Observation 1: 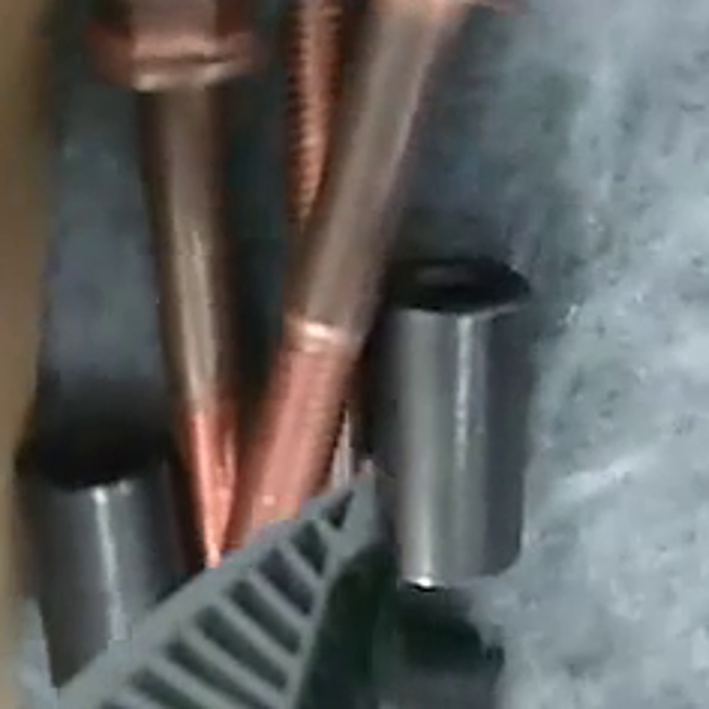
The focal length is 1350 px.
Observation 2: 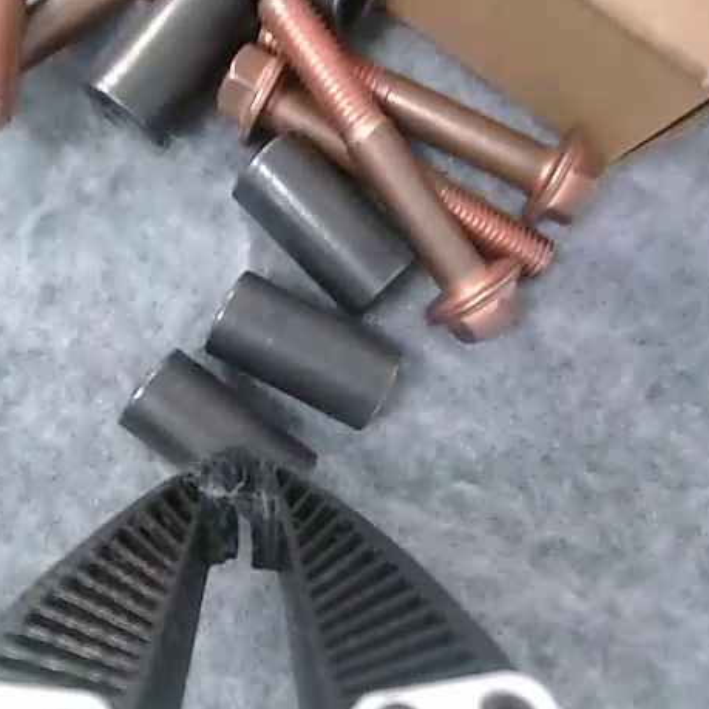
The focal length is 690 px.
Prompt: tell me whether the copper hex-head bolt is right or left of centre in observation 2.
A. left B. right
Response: B.

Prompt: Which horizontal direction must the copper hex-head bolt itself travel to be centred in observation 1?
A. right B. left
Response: A.

